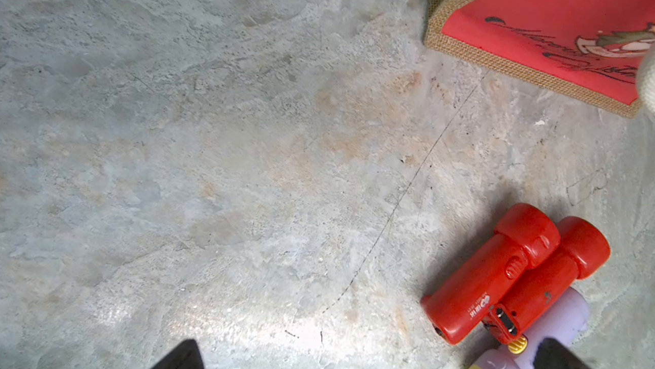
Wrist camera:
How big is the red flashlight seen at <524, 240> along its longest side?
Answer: 12.0 cm
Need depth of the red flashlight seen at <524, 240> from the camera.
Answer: 27.1 cm
